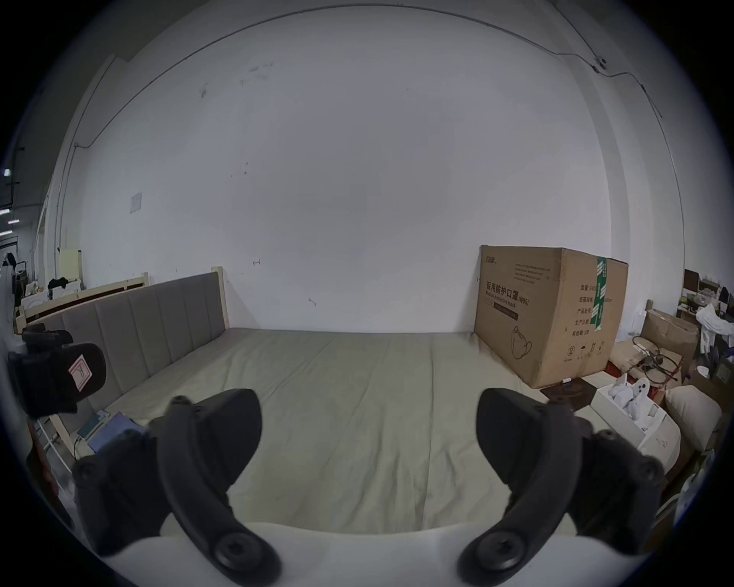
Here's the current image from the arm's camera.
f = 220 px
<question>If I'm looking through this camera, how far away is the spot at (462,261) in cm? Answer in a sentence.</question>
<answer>The spot at (462,261) appears at a camera distance of 109.3 cm.</answer>
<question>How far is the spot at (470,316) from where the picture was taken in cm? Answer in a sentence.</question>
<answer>From the lens, the spot at (470,316) is about 115.1 cm away.</answer>
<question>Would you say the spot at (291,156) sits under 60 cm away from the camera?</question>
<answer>no</answer>
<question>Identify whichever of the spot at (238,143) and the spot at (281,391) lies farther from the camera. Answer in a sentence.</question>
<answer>Between the spot at (238,143) and the spot at (281,391), the one lying at greater depth is the spot at (238,143).</answer>
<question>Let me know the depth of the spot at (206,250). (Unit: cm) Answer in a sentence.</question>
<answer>Measured from the camera, the spot at (206,250) is 111.5 cm away.</answer>
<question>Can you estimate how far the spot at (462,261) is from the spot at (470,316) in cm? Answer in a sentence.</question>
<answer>The 3D distance between the spot at (470,316) and the spot at (462,261) comes to 31.5 cm.</answer>
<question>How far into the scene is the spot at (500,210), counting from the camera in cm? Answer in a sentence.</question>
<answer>The range from the camera to the spot at (500,210) is 101.6 cm.</answer>
